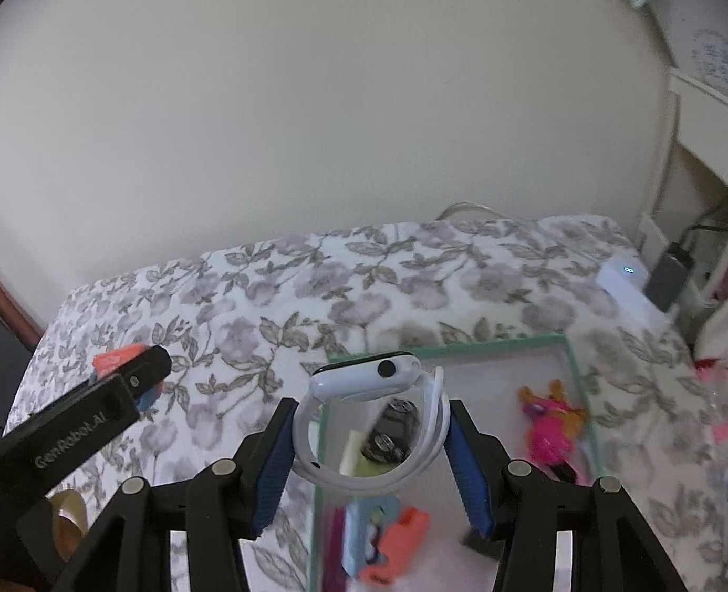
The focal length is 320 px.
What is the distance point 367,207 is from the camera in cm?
48.7

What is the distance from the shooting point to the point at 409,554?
0.188 metres

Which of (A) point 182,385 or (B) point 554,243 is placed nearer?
(A) point 182,385

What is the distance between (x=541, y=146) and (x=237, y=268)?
494 millimetres

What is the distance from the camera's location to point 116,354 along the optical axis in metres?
0.149

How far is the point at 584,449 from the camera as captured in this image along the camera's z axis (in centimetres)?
20.7

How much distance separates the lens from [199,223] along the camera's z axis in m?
0.522

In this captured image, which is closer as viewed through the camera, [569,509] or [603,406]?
[569,509]

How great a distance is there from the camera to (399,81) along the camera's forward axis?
348 mm

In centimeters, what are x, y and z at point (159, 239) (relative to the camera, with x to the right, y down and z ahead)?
(-41.1, -12.1, 55.1)

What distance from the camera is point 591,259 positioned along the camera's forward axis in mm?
354

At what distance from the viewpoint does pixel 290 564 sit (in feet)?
0.647

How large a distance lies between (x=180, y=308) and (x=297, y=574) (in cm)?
40.5

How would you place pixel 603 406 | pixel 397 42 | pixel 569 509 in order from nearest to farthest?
1. pixel 569 509
2. pixel 603 406
3. pixel 397 42

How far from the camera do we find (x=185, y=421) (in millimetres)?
312

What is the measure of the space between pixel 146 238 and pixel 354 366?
646mm

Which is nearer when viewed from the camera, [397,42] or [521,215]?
[397,42]

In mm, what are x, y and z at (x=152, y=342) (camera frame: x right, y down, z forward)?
(-322, 65, 412)

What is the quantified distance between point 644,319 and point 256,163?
56.5cm

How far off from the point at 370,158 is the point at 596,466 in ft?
1.475

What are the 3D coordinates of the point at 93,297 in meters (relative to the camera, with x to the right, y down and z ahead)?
(-0.640, -0.010, 0.564)

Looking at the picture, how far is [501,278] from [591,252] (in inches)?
6.08

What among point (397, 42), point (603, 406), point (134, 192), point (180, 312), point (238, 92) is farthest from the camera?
point (134, 192)
